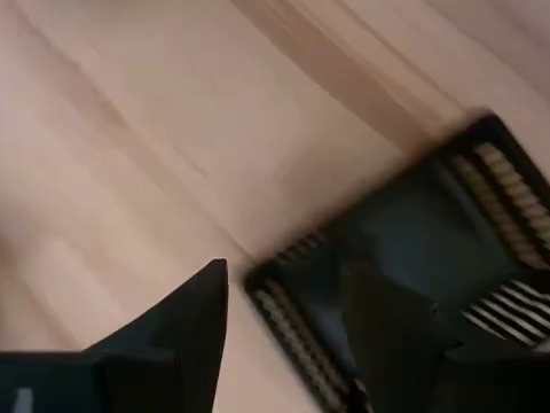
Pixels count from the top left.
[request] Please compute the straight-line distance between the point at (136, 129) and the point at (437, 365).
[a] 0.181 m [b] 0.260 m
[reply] [b] 0.260 m
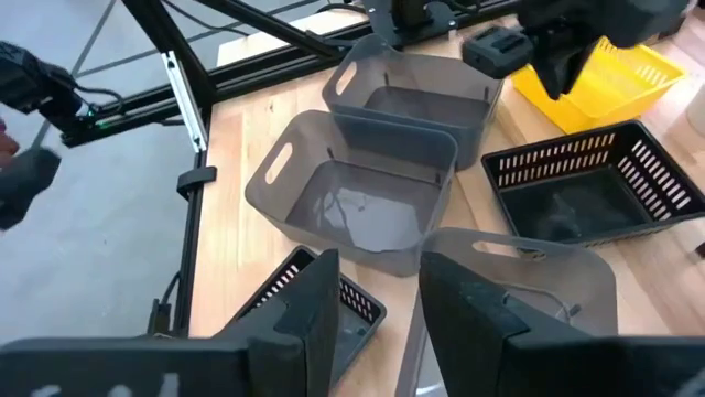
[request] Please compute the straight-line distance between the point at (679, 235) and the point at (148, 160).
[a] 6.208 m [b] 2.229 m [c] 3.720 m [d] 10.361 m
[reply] [b] 2.229 m
